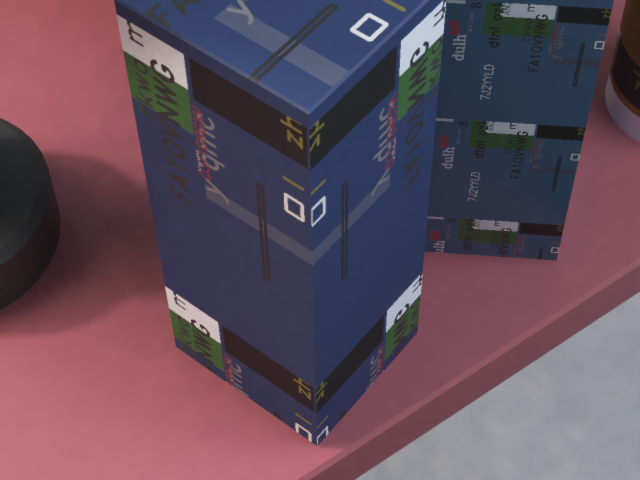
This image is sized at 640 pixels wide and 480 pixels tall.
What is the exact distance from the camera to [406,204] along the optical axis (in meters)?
0.48

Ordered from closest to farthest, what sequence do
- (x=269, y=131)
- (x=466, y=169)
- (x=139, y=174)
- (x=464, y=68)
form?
(x=269, y=131) < (x=464, y=68) < (x=466, y=169) < (x=139, y=174)

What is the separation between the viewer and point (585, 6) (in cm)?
47.5

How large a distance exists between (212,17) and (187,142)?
0.05 m

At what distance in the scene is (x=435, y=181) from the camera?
22.03 inches

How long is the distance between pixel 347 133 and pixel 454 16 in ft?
0.31

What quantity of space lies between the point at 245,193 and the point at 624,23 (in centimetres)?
24.4

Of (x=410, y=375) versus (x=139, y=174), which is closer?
(x=410, y=375)

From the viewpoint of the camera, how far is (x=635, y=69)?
0.61 m

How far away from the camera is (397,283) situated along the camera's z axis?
1.710ft

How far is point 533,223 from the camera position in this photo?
57.6cm

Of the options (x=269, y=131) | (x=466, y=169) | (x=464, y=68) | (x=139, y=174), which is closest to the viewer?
(x=269, y=131)

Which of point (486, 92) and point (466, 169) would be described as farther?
point (466, 169)

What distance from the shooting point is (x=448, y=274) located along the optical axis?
23.34 inches

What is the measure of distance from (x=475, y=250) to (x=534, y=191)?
4.8cm

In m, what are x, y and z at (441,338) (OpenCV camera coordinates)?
(0.051, 0.041, 0.574)

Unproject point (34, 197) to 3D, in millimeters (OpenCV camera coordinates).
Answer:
(-119, -18, 576)

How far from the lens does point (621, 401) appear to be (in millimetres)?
1609

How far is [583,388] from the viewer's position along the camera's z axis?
1620 mm

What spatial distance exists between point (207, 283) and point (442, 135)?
109 millimetres

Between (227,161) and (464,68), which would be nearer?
(227,161)

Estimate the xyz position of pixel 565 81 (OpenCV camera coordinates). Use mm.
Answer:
(90, -58, 506)

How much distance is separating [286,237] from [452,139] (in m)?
0.12
